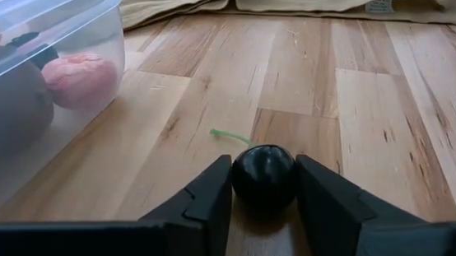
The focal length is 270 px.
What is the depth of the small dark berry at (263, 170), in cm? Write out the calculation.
Real size ≈ 2.5 cm
Endpoints: (263, 145), (263, 213)
Size in the image = 213 − 145 = 68 px
Distance from the camera = focal length × real size / size in the image = 270 × 2.5 / 68 = 9.9 cm
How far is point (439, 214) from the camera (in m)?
0.102
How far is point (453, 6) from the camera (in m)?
0.247
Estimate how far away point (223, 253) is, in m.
0.083
